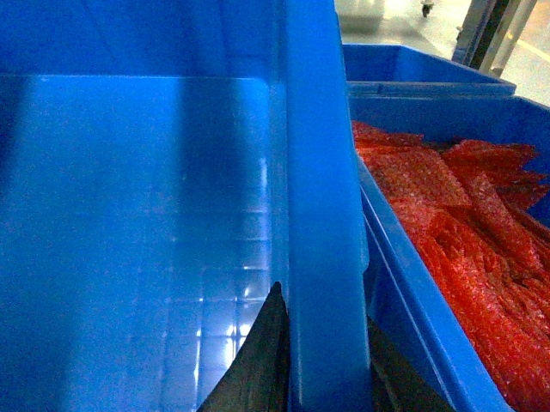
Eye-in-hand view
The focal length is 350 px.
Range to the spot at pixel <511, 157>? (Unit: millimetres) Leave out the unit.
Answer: 514
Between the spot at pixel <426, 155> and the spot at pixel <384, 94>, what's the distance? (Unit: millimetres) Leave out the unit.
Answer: 129
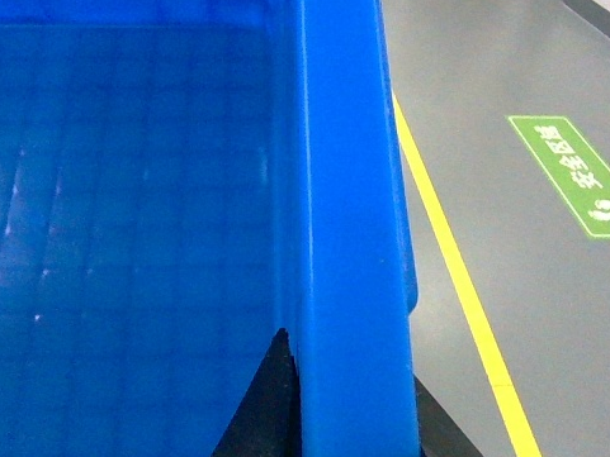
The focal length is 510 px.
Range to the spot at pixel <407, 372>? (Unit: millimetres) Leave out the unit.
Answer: 70
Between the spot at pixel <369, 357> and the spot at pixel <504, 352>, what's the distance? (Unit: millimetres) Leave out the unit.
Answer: 1367
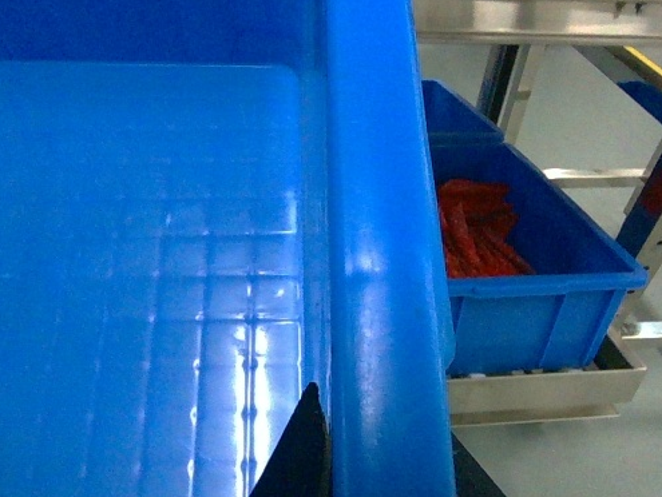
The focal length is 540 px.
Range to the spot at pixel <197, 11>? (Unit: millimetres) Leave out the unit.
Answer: 264
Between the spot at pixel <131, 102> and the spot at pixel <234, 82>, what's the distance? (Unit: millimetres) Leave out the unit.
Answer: 55
